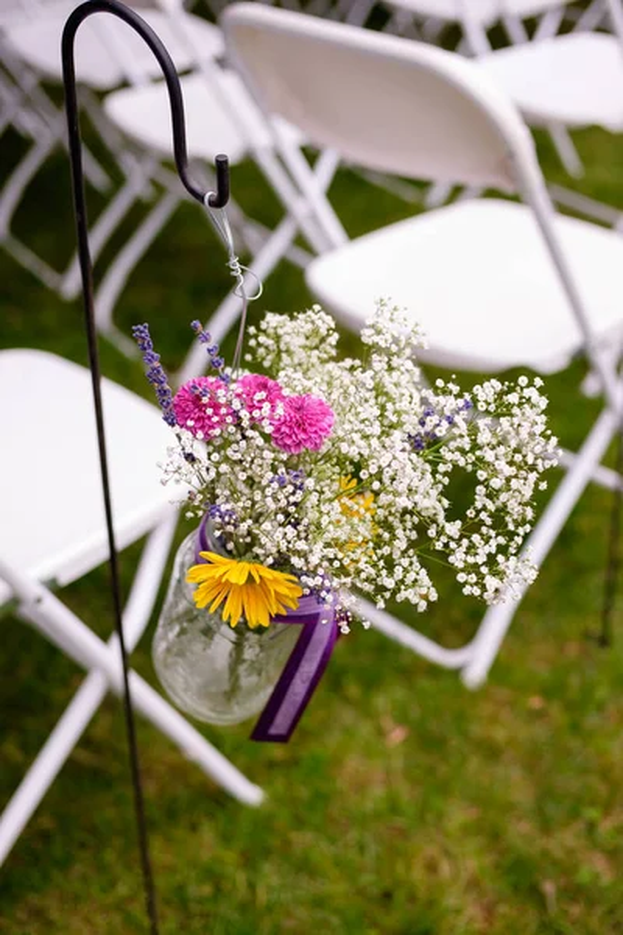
Which is closer to the camera if you compare the surface at x=181, y=642 and the wire loop?
a. the surface at x=181, y=642 b. the wire loop
b

Please compare the lavender sprig at x=154, y=373 and the surface at x=429, y=740 and say which is nearer to the camera.
a. the surface at x=429, y=740 b. the lavender sprig at x=154, y=373
b

Next, the distance between the surface at x=181, y=642 and the wire loop at x=235, y=271.
a. 58.1 centimeters b. 237.2 centimeters c. 117.4 centimeters d. 28.8 centimeters
d

Distance from the glass mason jar at x=215, y=653 to the flower bouquet at x=330, y=502?
a. 5.9 centimeters b. 17.2 centimeters c. 10.1 centimeters d. 29.3 centimeters
b

Determine whether the flower bouquet is positioned at a distance of less than 38 centimeters from the camera.
a. No b. Yes
a

